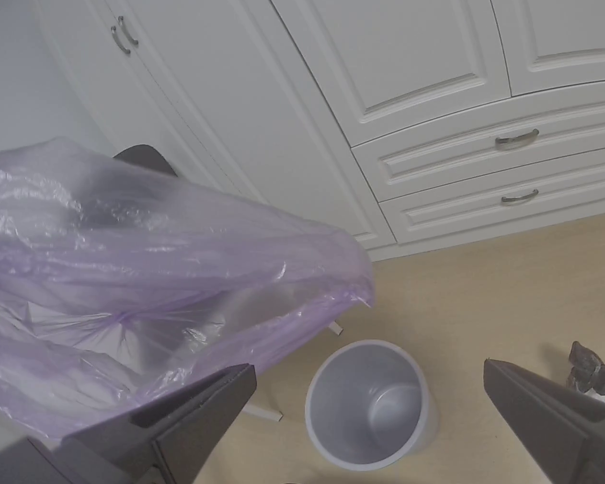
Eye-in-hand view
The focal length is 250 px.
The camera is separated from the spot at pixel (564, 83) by 278mm.
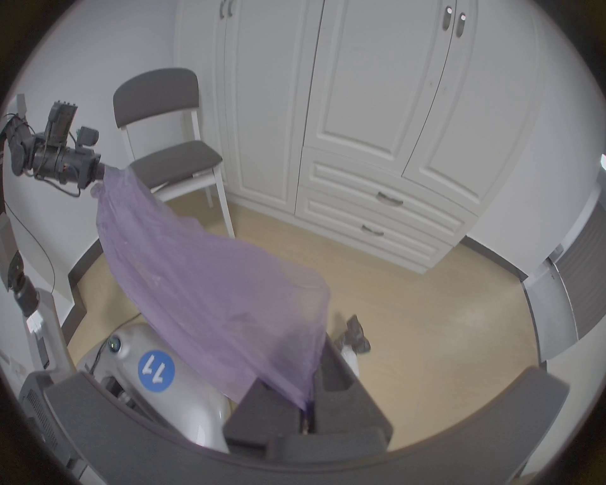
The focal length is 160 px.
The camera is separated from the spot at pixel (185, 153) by 489mm.
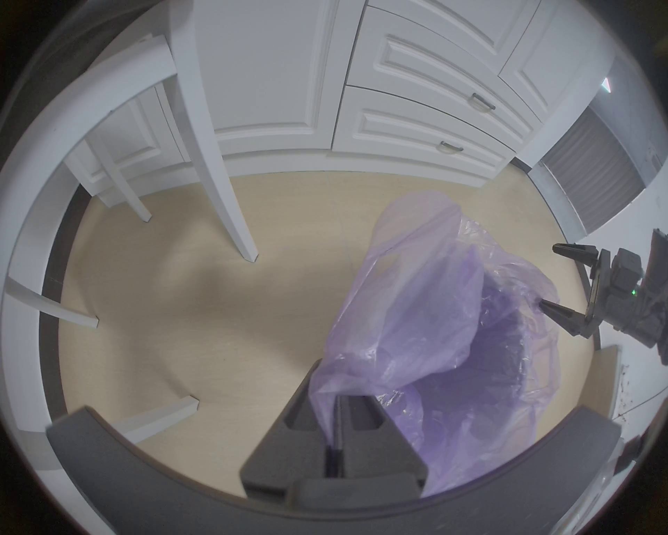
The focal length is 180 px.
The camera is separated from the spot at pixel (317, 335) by 345mm.
